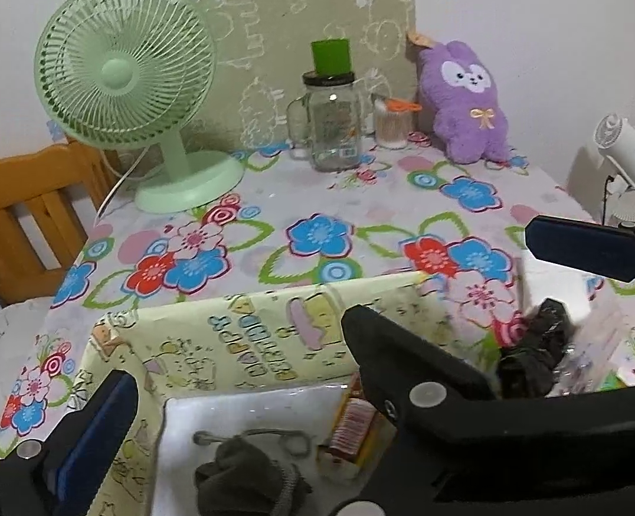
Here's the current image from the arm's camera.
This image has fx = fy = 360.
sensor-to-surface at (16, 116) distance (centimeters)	46.9
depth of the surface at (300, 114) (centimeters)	55.3
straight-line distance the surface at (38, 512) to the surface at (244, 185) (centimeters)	49.5
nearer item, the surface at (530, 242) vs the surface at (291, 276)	surface at (530, 242)
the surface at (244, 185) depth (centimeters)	50.9
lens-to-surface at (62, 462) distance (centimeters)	5.9
